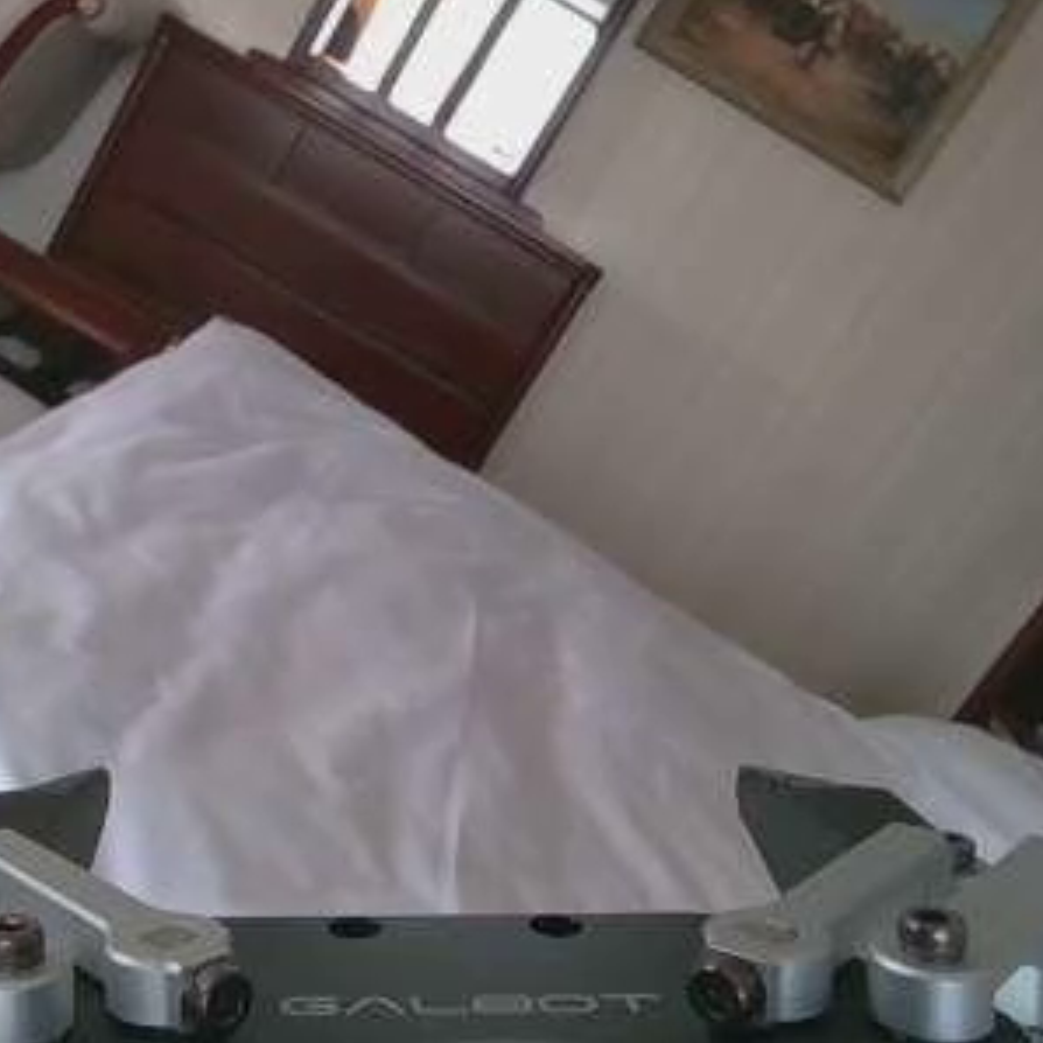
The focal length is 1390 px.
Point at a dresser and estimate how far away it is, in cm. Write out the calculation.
Location: (243, 197)
Edge pixels: (109, 130), (548, 355)
Apparent size = √((548 - 109)² + (355 - 130)²) = 493 px
Actual size ≈ 113.3 cm
Distance from the camera = focal length × actual size / apparent size = 1390 × 113.3 / 493 = 319.4 cm
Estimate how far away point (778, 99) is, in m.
3.45
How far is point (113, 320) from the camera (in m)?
1.75
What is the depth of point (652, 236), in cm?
355.9
